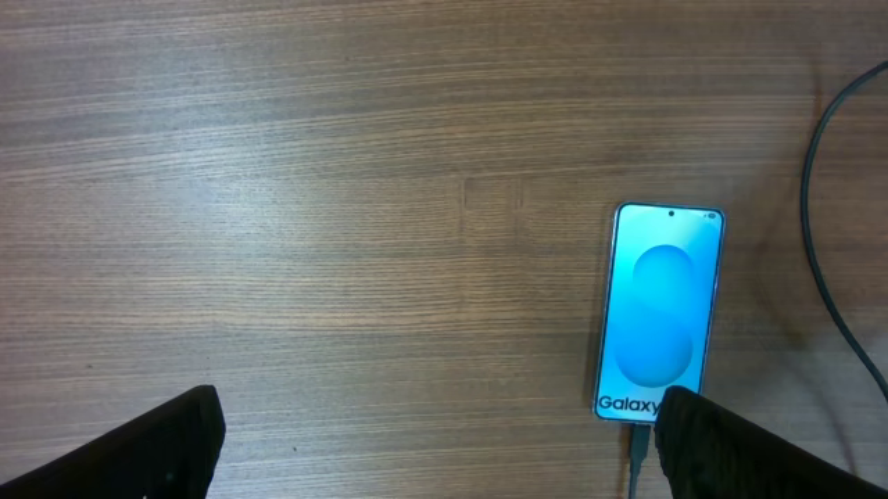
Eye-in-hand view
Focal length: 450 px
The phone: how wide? 7.0 centimeters
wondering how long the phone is 14.3 centimeters
